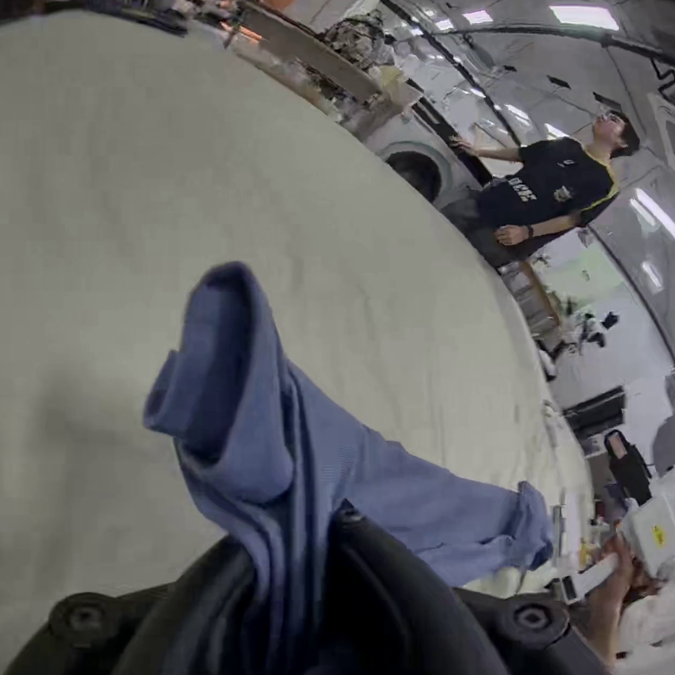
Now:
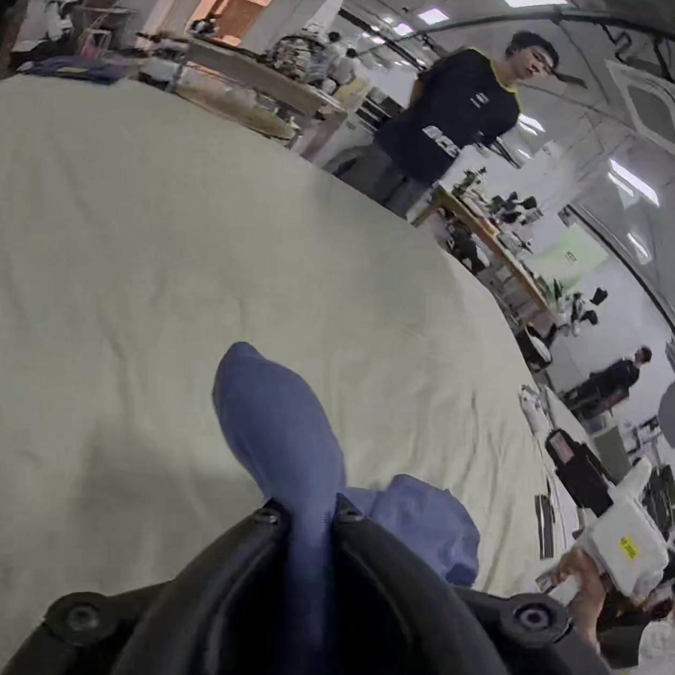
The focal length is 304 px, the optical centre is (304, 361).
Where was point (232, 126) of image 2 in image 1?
[307, 104]
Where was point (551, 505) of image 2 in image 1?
[562, 514]
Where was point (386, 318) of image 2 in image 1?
[457, 325]
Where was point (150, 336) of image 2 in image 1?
[296, 325]
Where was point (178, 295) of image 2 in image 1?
[312, 281]
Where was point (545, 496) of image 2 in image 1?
[557, 506]
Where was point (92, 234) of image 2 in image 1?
[216, 196]
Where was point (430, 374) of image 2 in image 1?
[487, 382]
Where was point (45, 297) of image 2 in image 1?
[175, 262]
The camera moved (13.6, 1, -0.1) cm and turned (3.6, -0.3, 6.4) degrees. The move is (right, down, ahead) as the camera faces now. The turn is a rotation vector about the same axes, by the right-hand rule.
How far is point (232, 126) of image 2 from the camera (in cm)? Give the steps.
In image 1: (307, 104)
Lens distortion: too large to triangulate
Depth by eye ≈ 67.1 cm
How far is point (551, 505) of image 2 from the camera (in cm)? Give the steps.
In image 1: (562, 514)
Lens distortion: too large to triangulate
Depth by eye ≈ 57.1 cm
